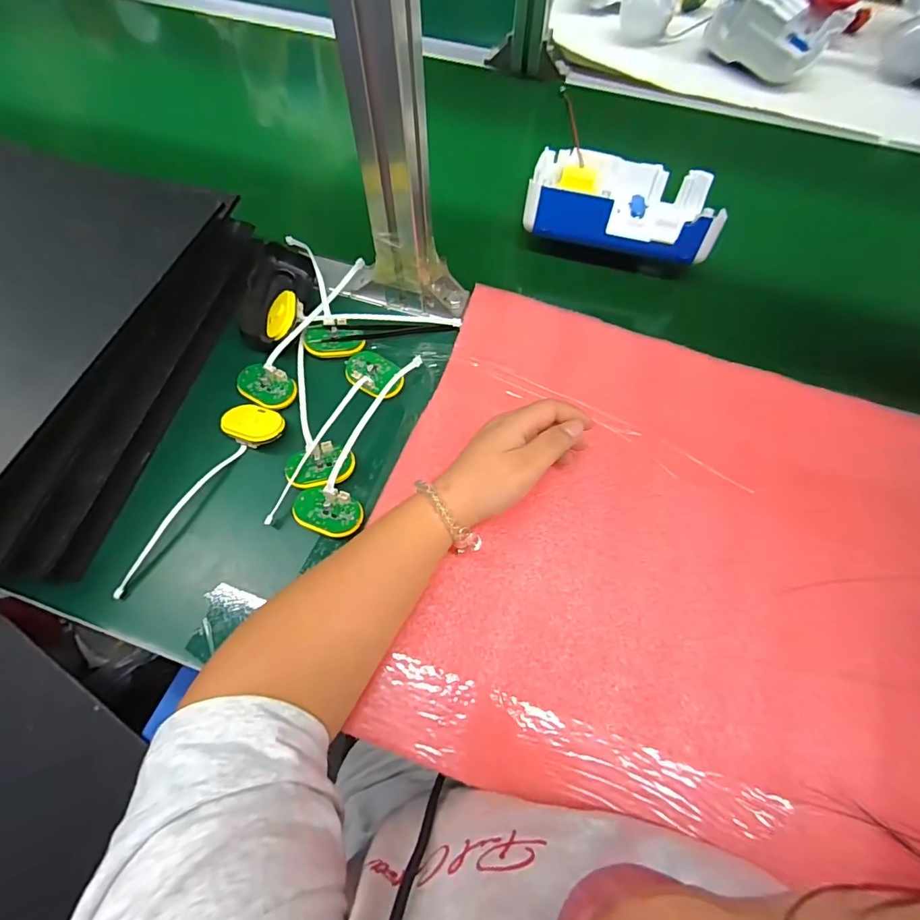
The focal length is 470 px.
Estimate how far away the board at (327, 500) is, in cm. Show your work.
Opposite edges: (422, 360), (296, 522)
True size ≈ 17.2 cm
Size in the image = sqrt((422 - 296)^2 + (522 - 360)^2) = 205 px
Distance from the camera = focal length * true size / size in the image = 470 * 17.2 / 205 = 39.4 cm
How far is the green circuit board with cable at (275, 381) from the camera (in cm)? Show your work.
Opposite edges: (236, 386), (363, 264)
True size ≈ 16.5 cm
Size in the image = sqrt((363 - 236)^2 + (386 - 264)^2) = 176 px
Distance from the camera = focal length * true size / size in the image = 470 * 16.5 / 176 = 44.1 cm
